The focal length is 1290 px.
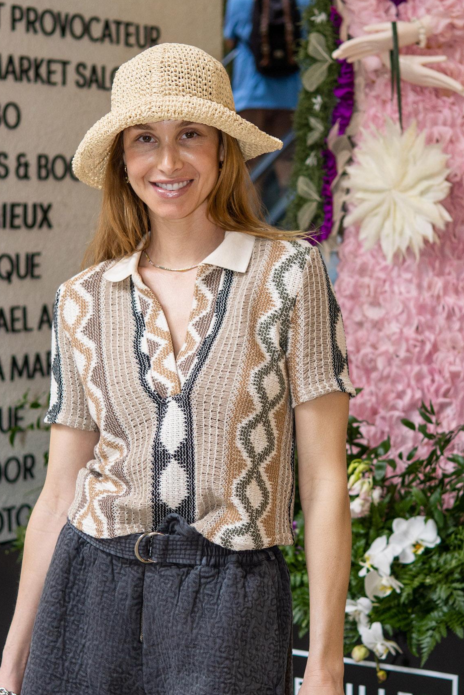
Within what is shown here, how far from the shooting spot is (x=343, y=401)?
5.09ft

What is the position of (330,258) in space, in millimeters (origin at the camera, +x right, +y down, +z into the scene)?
(229, -206, 2975)

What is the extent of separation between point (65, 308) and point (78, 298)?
0.02 meters

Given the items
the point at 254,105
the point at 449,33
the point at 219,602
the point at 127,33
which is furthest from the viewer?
the point at 254,105

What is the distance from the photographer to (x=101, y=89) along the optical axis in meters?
3.37

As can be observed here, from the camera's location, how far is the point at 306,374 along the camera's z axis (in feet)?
4.97

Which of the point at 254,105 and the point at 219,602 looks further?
the point at 254,105

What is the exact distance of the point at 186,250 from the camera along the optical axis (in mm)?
1596

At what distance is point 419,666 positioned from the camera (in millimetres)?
2200

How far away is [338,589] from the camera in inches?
58.9

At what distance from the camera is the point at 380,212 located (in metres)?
2.79

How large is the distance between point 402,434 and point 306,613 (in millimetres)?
628

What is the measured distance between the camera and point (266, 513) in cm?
150

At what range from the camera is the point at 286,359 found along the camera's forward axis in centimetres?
153

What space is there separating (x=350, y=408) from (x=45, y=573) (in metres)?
1.39

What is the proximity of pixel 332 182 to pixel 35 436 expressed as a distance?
0.97 m

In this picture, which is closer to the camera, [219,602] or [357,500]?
[219,602]

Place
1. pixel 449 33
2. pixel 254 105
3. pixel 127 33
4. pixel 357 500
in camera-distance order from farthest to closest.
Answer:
1. pixel 254 105
2. pixel 127 33
3. pixel 449 33
4. pixel 357 500

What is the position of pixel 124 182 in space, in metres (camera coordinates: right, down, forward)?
(-0.14, -0.22, 1.68)

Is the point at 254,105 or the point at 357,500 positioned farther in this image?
the point at 254,105

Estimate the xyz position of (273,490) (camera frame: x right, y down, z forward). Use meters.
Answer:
(0.05, 0.17, 1.52)

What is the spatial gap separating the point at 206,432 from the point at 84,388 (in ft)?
0.70

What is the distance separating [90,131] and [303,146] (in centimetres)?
142
